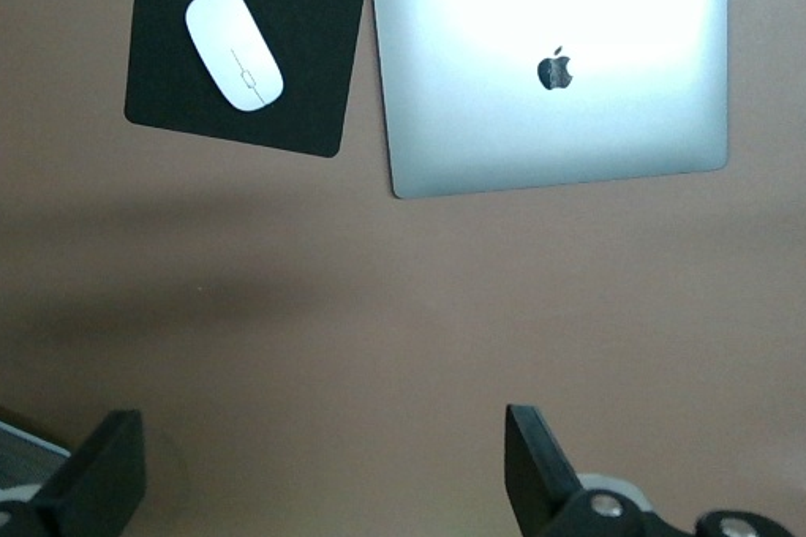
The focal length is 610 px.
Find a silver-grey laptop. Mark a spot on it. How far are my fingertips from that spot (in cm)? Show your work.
Where the fingertips would meet: pixel (328, 421), depth ≈ 16.4 cm
Silver-grey laptop: pixel (553, 63), depth ≈ 54.0 cm
Ahead = object depth - fingertip depth = 54.0 - 16.4 = 37.6 cm
Right of the fingertips ≈ 17.5 cm
Down from the fingertips ≈ -17.4 cm
Distance = sqrt(ahead^2 + right^2 + down^2) = sqrt(37.6^2 + 17.5^2 + (-17.4)^2) = 45.0 cm
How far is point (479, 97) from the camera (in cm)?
54.9
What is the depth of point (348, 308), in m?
0.602
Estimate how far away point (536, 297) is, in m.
0.589
